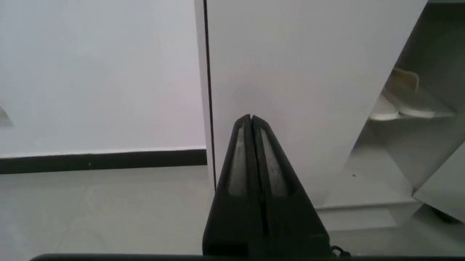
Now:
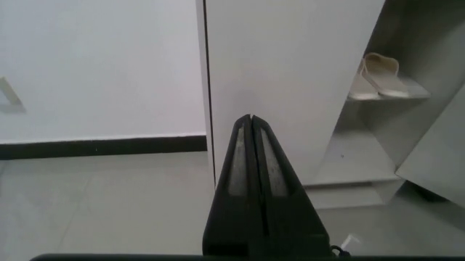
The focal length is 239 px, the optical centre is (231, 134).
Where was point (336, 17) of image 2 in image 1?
[362, 34]
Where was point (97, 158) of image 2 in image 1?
[91, 172]
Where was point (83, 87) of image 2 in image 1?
[74, 99]
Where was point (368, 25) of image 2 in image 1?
[399, 44]
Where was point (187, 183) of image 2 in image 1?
[186, 201]
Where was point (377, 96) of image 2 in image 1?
[397, 116]
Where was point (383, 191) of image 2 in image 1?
[397, 213]
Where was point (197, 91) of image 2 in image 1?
[197, 104]
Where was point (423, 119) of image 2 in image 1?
[447, 140]
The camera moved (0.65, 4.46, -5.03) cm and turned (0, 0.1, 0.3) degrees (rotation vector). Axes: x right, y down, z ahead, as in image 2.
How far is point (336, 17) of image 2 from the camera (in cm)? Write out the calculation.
Match in image 1: (362, 34)
Lens distortion: small
Without the rotation = (362, 34) rotated by (0, -0.1, -0.3) degrees = (361, 33)
Shift in x = 361 - 336 = 25 px
Pixels from centre = 361 - 231 = 130 px
Depth = (focal length × move right - pixels from centre × move ahead) / shift = (239 × 0.65 - 130 × (-5.03)) / 25 = (155.35 - (-653.9)) / 25 = 809.25 / 25 = 32.4 cm
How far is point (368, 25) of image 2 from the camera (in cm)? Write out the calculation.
Match in image 1: (399, 44)
Lens distortion: small
Without the rotation = (399, 44) rotated by (0, -0.1, -0.3) degrees = (398, 43)
Shift in x = 398 - 368 = 30 px
Pixels from centre = 398 - 231 = 167 px
Depth = (focal length × move right - pixels from centre × move ahead) / shift = (239 × 0.65 - 167 × (-5.03)) / 30 = (155.35 - (-840.01)) / 30 = 995.36 / 30 = 33.2 cm
